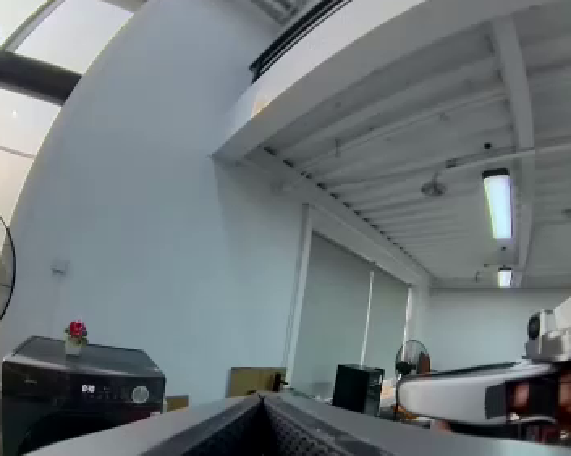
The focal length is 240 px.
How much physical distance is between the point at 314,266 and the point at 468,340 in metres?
3.984

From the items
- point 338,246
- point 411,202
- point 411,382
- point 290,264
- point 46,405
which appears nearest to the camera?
point 411,382

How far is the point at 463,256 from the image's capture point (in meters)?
3.686

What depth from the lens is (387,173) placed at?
2.342 metres

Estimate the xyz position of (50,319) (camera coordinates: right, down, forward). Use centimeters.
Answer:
(-136.0, 46.9, 96.8)

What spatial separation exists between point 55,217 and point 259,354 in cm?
187.1

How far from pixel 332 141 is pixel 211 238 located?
1.299 m

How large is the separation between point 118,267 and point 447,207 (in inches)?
126.08

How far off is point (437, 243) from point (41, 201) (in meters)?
4.491

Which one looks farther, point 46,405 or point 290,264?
point 290,264

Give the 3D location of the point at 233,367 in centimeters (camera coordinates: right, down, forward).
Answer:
(-40.3, 111.8, 170.6)

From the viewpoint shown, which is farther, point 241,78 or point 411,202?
point 411,202

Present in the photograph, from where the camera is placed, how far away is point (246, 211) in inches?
83.70

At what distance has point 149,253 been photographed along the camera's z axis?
1.486m

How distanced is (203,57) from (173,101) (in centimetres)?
69.0

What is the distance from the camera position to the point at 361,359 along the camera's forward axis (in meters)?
3.274

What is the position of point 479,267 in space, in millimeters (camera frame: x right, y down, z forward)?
(3624, 573, 3958)

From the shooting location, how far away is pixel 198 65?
207.4 cm

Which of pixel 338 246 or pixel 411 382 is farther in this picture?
pixel 338 246

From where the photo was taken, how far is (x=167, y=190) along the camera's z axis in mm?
1669

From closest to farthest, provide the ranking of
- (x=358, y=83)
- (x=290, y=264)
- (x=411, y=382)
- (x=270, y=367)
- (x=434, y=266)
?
1. (x=411, y=382)
2. (x=358, y=83)
3. (x=270, y=367)
4. (x=290, y=264)
5. (x=434, y=266)

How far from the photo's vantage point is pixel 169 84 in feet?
6.022

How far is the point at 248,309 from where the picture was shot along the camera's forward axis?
1936 millimetres
